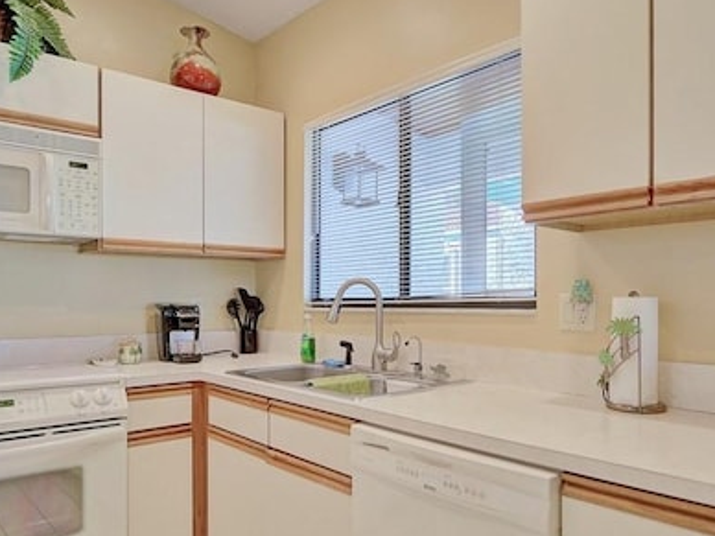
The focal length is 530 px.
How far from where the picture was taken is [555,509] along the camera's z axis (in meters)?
1.00

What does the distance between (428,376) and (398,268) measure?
0.52 m

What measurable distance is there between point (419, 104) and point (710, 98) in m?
1.24

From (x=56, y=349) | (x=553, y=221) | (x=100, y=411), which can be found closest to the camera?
(x=553, y=221)

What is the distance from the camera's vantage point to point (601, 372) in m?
1.53

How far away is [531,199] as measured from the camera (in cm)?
144

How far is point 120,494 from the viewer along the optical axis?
196cm

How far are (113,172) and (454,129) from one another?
57.0 inches

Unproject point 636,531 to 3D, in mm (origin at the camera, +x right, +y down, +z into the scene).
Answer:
(487, 461, 897)

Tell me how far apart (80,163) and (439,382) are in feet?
5.58

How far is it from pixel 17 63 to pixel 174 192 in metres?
0.75

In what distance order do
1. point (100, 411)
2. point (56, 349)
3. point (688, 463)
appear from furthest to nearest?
1. point (56, 349)
2. point (100, 411)
3. point (688, 463)

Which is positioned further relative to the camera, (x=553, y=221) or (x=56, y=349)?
(x=56, y=349)

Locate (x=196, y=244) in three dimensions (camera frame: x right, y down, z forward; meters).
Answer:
(-0.77, -0.11, 2.56)

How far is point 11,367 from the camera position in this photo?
2.26 metres

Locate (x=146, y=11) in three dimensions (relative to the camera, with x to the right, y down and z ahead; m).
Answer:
(-1.07, -1.29, 2.80)

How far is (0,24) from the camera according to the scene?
2.11 meters

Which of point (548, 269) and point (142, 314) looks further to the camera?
point (142, 314)

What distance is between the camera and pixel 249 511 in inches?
74.3

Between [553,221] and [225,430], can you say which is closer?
[553,221]

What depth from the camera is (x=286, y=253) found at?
2.88 m

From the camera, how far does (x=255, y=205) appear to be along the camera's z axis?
277 centimetres

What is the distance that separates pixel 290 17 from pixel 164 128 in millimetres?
947
